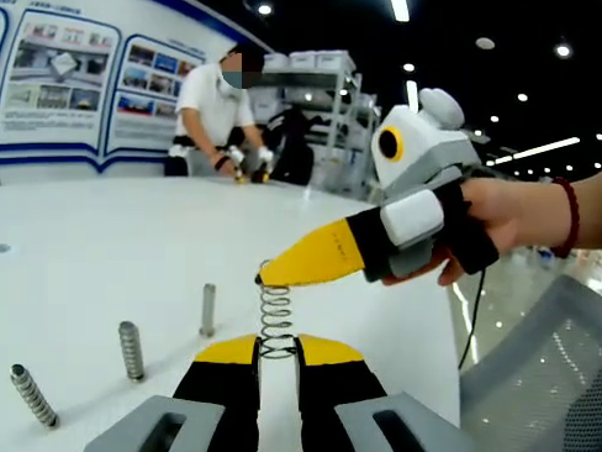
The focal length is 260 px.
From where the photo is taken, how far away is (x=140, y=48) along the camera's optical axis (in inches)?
61.67

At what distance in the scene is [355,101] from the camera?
8.942 feet

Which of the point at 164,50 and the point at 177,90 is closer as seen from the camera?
the point at 164,50

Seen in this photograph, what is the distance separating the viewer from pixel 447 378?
0.222 meters

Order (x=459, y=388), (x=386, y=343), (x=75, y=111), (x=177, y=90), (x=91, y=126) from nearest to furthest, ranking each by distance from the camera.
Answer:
(x=459, y=388)
(x=386, y=343)
(x=75, y=111)
(x=91, y=126)
(x=177, y=90)

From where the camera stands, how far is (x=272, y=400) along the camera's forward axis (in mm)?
178

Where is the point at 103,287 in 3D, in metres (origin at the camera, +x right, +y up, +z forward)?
(-0.241, -0.080, 0.249)

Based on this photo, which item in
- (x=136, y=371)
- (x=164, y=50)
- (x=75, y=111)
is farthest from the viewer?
(x=164, y=50)

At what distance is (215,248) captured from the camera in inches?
18.14

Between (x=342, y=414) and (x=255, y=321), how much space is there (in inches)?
9.67

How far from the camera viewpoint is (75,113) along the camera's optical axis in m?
1.303

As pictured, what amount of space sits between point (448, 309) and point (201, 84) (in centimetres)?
148.4

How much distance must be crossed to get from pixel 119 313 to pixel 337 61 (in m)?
2.547

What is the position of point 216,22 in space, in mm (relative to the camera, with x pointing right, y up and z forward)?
(-879, 2272, 2162)

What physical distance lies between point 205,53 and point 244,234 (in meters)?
2.648

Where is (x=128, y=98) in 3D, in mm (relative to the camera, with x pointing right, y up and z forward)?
(-1459, 1100, 1695)

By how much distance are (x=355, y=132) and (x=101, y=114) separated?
3.065 meters

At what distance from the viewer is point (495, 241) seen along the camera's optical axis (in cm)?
16.7

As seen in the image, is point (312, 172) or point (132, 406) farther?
point (312, 172)

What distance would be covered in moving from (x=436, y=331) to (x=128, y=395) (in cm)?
36.7

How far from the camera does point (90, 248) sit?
0.321 m

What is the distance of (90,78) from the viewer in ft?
4.246

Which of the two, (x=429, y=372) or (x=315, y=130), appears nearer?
(x=429, y=372)
